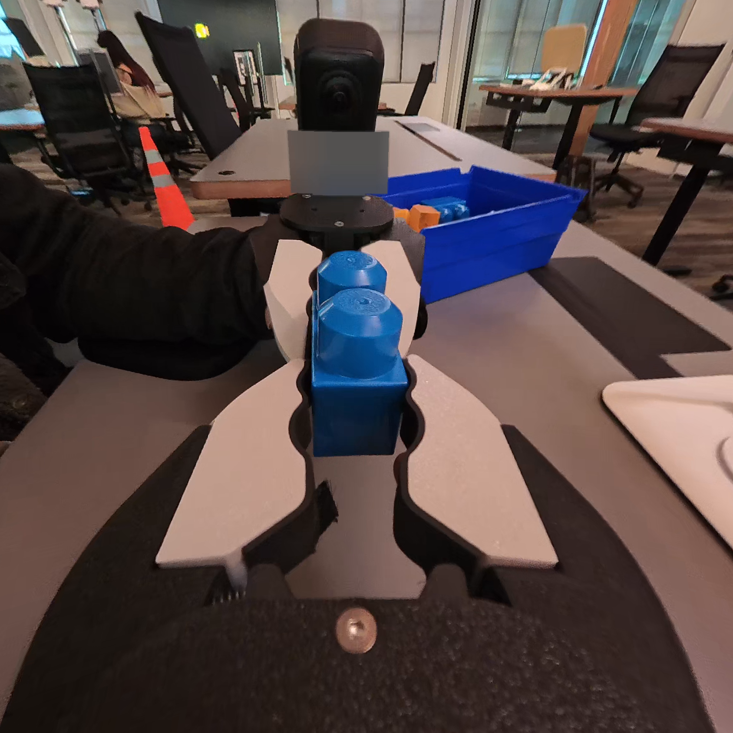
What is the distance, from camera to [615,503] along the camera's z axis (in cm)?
24.3

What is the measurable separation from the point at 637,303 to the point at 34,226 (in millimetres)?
648

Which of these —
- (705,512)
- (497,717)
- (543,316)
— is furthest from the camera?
(543,316)

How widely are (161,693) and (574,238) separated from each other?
2.527 ft

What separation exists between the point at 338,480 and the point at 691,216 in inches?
167.45

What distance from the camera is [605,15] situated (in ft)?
11.270

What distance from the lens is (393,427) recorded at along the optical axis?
119 mm

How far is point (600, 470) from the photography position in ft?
0.866

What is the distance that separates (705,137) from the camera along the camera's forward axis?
1.532 m

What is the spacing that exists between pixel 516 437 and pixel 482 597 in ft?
0.131

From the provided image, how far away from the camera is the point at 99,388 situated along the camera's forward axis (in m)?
0.322

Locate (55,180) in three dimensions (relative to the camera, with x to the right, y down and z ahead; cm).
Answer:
(-306.0, -179.5, 343.8)

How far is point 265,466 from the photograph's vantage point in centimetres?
7.9

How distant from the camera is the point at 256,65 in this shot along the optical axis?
377.3 centimetres

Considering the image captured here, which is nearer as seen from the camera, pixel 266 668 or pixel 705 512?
pixel 266 668

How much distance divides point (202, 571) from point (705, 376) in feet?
1.497

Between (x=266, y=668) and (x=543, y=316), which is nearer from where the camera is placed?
(x=266, y=668)

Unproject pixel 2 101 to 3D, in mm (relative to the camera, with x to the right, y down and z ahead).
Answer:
(-3956, -2842, 3837)

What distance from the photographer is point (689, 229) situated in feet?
9.513

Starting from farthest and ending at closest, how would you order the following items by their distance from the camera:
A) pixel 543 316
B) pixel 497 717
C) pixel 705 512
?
1. pixel 543 316
2. pixel 705 512
3. pixel 497 717

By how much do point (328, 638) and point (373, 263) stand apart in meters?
0.111

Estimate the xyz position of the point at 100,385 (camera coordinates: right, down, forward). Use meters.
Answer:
(-0.255, 0.020, 0.325)
